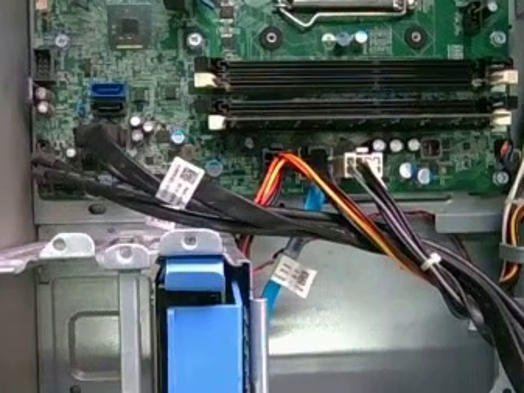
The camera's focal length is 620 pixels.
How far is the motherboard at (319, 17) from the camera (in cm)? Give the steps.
Real size: about 24.2 cm
Endpoints: (34, 17), (507, 17)
Apparent size = 507 - 34 = 473 px
Depth = focal length * real size / apparent size = 620 * 24.2 / 473 = 31.7 cm
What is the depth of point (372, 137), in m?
0.31
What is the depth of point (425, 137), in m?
0.31
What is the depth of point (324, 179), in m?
0.27
